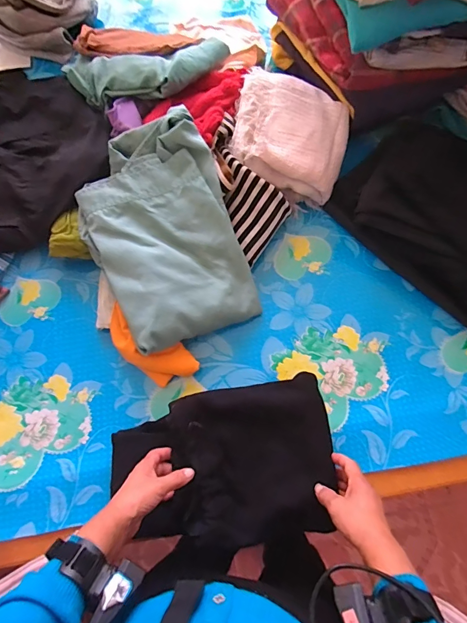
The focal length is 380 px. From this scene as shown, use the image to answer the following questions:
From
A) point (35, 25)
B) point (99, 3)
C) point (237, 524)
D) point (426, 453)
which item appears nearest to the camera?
point (237, 524)

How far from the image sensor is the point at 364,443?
617 millimetres

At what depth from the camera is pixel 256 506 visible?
542mm

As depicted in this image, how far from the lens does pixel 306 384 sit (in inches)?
23.16

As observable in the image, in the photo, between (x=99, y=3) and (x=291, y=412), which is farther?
(x=99, y=3)

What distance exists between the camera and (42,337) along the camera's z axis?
0.680m

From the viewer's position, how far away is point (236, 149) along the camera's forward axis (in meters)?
0.676

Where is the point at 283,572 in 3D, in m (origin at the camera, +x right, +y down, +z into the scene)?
(0.066, 0.345, 0.503)

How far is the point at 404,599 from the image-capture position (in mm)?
361

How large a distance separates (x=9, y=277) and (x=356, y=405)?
0.675 m

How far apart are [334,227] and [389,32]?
307 mm

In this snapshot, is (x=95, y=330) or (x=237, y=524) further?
(x=95, y=330)

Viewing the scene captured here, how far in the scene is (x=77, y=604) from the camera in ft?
1.259

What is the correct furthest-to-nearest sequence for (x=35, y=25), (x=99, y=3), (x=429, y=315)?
(x=99, y=3), (x=35, y=25), (x=429, y=315)

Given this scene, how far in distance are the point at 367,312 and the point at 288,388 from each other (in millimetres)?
223

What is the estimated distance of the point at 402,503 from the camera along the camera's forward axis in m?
1.210

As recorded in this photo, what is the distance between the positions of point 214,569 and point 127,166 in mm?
634

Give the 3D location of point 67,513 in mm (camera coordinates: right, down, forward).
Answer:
(-259, 316, 586)

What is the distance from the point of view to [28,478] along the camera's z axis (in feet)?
1.997

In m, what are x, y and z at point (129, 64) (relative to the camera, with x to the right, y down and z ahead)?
(-0.186, -0.441, 0.675)

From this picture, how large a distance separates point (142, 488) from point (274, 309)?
0.364 metres

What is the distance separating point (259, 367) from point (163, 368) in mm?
165

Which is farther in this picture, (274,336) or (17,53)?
(17,53)
